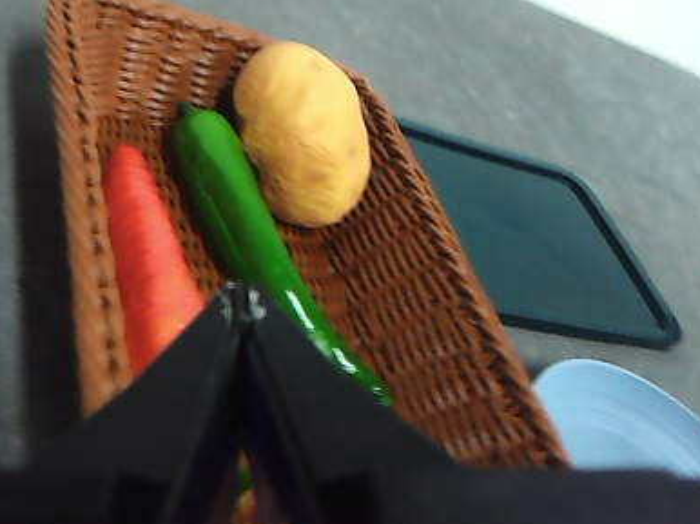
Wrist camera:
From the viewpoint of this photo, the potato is 378 mm away.
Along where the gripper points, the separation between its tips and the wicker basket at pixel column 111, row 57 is 272 mm.
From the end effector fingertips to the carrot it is 168 mm.
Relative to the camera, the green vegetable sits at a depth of 355 mm.
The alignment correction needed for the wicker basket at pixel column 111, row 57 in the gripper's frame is 63 mm left and 27 mm down.
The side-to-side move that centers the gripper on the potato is 28 mm right.
